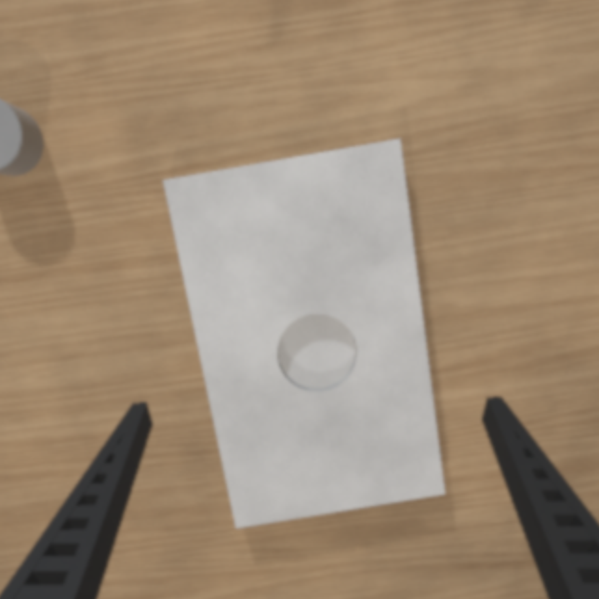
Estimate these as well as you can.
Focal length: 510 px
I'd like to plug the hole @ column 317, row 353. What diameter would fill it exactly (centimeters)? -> 4.0 cm.
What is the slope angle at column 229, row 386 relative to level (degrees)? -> 0°.
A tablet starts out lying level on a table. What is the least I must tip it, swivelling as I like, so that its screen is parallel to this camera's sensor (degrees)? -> 7°.
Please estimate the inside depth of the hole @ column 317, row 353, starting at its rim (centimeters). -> 0.7 cm.
